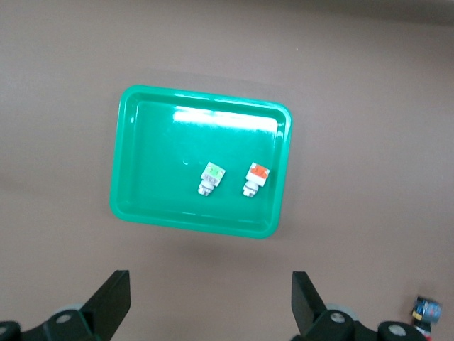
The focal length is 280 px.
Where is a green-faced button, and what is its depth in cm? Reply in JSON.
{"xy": [211, 177], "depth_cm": 52.8}
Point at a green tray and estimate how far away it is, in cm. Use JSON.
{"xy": [156, 157], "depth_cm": 55.6}
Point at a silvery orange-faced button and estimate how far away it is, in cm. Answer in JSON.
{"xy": [255, 177], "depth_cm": 52.6}
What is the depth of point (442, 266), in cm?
56.2
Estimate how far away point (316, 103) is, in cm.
54.4
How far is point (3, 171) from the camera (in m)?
0.563
